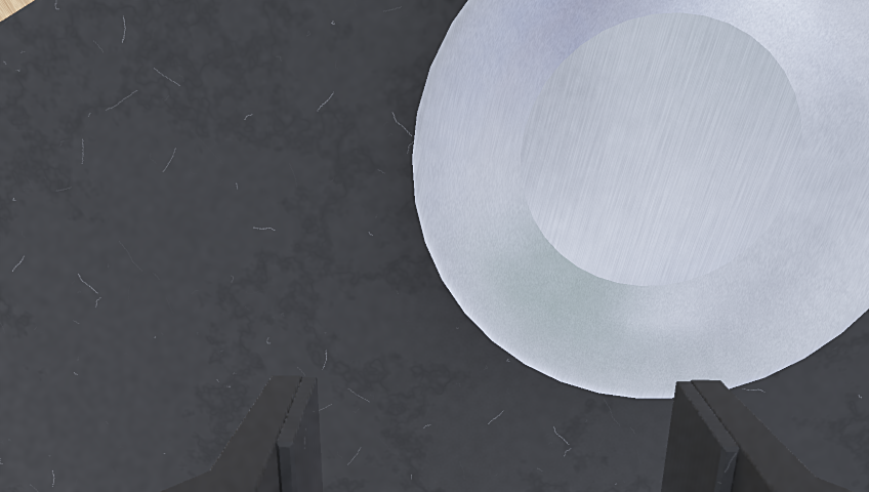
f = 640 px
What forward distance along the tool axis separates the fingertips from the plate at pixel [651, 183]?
14.5 cm.
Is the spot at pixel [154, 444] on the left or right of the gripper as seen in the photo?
Left.
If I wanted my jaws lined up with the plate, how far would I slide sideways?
7.1 cm to the right.
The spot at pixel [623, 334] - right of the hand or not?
Yes.
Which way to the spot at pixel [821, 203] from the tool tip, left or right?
Right.
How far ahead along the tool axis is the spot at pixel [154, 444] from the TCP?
16.3 cm.
